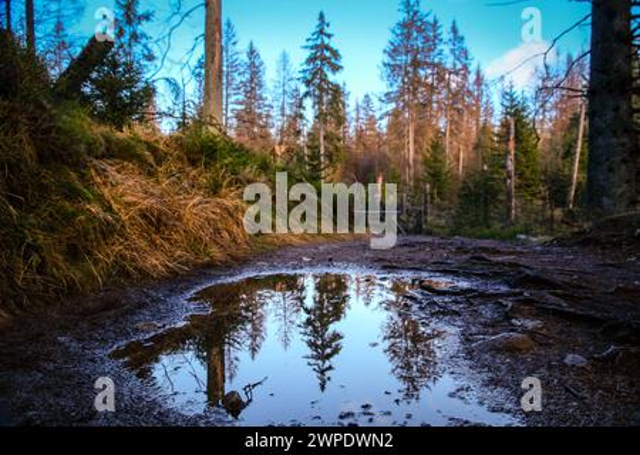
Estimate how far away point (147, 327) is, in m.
2.801
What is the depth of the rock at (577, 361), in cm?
208.6
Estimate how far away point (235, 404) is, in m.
1.760
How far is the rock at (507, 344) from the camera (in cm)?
236.5
